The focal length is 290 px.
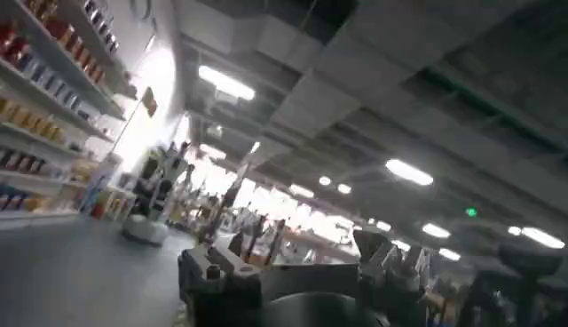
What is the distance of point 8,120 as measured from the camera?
1.845m

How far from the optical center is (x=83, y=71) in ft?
7.215

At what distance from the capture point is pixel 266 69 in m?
5.047

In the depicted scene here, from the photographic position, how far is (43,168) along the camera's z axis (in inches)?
99.11

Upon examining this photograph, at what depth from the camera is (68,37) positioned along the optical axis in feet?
6.191
